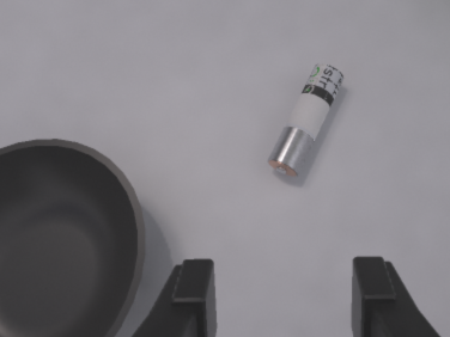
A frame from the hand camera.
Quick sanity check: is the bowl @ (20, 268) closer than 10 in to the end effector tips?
Yes.
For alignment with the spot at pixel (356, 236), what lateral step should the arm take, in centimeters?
3.0 cm to the right.
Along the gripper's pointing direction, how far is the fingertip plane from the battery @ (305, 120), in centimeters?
11.9 cm.
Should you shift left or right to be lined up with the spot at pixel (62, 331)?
Left.
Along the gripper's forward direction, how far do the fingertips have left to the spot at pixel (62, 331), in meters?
0.082 m.
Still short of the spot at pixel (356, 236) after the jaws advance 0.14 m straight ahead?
No.
